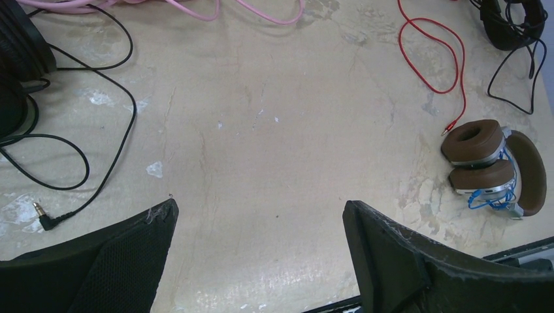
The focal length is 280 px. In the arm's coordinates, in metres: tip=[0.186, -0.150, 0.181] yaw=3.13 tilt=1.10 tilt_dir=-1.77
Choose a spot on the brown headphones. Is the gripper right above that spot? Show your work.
Brown headphones: pixel (483, 177)
Spot straight below the gripper: (217, 215)
Error right in the image ≈ 0.355 m
Error up in the image ≈ 0.056 m
Image right, in the arm's axes = (cos(yaw), sin(yaw)) = (cos(3.13), sin(3.13)) = (-1.000, 0.012)
Image up, in the arm's axes = (-sin(yaw), cos(yaw)) = (-0.012, -1.000)
Move = error right × image right + error up × image up = 0.355 × (-1.000, 0.012) + 0.056 × (-0.012, -1.000) = (-0.356, -0.052) m
Goal = tip + move = (0.186, -0.150) + (-0.356, -0.052) = (-0.170, -0.202) m
Length of the move = √((-0.356)² + (-0.052)²) = 0.360 m
Lined up (within 0.02 m)? 0.360 ≥ 0.02, so no
